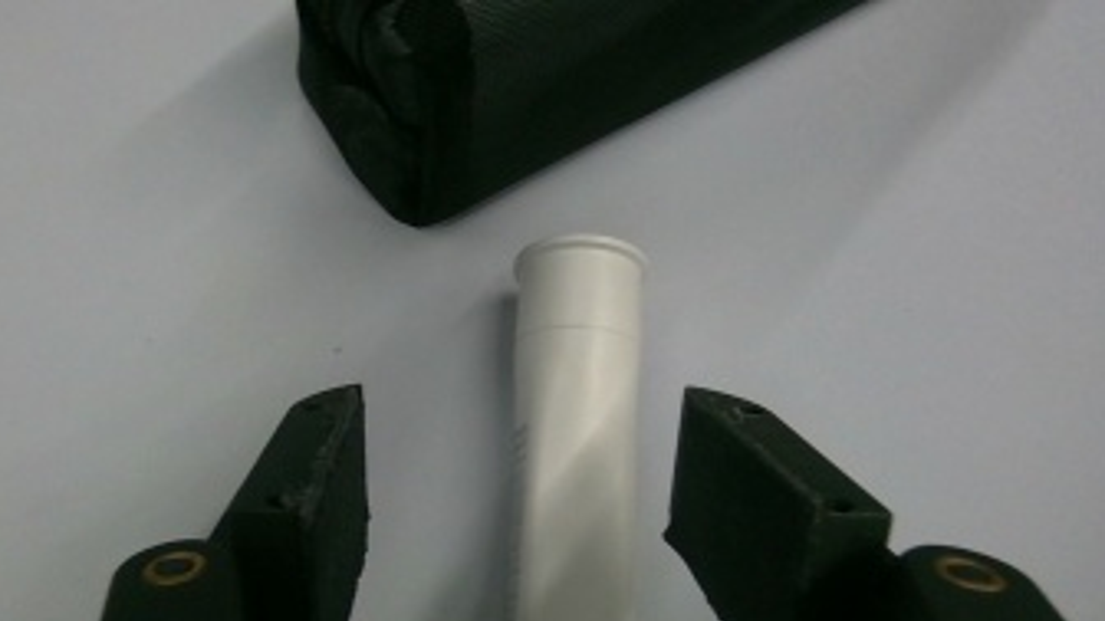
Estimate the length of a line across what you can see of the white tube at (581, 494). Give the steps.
True size ≈ 2.1 cm
Edge pixels: (522, 493), (637, 495)
Size in the image = √((637 − 522)² + (495 − 493)²) = 115 px
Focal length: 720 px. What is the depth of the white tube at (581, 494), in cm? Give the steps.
Distance = focal length × true size / size in the image = 720 × 2.1 / 115 = 13.1 cm
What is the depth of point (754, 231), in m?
0.168
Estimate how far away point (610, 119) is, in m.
0.161
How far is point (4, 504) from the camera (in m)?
0.138
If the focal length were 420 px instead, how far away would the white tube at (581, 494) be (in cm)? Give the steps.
Distance = focal length × true size / size in the image = 420 × 2.1 / 115 = 7.7 cm
